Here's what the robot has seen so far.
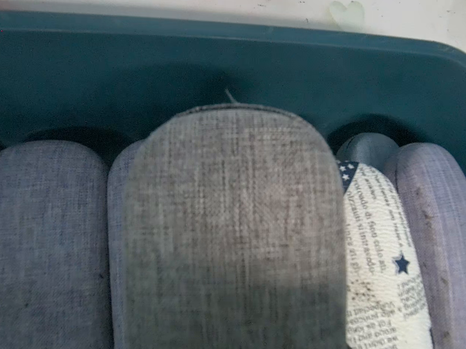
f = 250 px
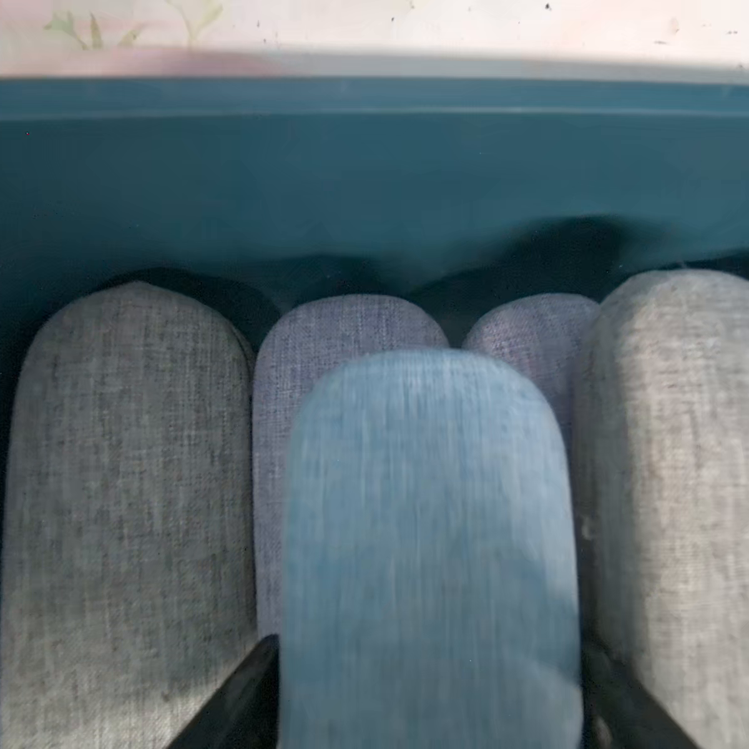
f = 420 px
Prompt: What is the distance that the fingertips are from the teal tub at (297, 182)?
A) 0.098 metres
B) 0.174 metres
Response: A) 0.098 metres

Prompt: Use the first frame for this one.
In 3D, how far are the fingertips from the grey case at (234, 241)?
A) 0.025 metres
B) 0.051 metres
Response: B) 0.051 metres

